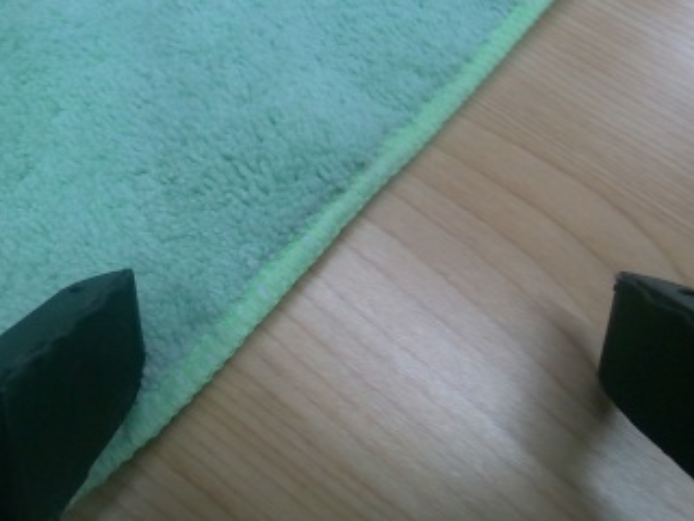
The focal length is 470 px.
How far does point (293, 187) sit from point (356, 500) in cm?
6.9

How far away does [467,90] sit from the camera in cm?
12.8

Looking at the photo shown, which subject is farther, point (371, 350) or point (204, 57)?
point (204, 57)

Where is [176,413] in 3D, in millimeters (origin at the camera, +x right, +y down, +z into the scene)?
(-34, 31, 93)

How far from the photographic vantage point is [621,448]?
0.313 ft

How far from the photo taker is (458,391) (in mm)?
98

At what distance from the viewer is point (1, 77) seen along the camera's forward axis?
0.111 meters

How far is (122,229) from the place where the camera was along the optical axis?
0.095 meters

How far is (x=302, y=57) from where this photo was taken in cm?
12.7

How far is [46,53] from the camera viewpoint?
0.122 meters

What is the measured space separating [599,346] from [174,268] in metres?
0.093

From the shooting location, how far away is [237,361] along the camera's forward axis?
98 millimetres

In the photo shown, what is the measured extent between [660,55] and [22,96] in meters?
0.171

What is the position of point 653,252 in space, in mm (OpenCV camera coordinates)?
(71, -2, 112)

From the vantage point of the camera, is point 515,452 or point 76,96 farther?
point 76,96

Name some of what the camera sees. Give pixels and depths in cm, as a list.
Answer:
- cloth [87, 163]: 10.9 cm
- hem [348, 218]: 11.1 cm

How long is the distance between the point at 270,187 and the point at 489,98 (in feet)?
0.208

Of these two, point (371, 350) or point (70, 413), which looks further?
point (371, 350)
